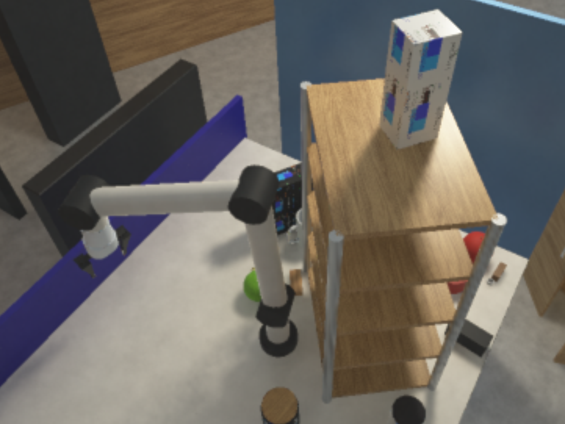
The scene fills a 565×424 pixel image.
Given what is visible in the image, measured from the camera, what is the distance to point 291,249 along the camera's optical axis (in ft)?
4.953

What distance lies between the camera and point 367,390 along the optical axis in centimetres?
124.5

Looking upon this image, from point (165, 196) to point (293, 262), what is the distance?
0.590 metres

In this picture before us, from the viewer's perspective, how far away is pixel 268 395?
3.797ft

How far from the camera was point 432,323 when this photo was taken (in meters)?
1.027

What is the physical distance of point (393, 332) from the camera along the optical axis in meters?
1.172

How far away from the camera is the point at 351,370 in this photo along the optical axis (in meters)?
1.276

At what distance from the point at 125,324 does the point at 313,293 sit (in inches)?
18.19

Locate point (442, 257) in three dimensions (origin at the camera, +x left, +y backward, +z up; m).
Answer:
(-0.266, -0.938, -0.076)

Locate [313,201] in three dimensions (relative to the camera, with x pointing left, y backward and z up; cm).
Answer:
(-6.8, -121.7, 2.4)

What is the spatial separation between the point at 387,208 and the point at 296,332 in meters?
0.584

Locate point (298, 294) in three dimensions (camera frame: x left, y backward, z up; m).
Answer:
(-0.040, -1.414, -0.207)

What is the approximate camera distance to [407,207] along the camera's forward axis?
32.38 inches

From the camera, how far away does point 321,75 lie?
1.744m

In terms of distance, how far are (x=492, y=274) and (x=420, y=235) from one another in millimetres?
567

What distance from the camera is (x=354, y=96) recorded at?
0.988 meters

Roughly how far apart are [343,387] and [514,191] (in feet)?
2.611
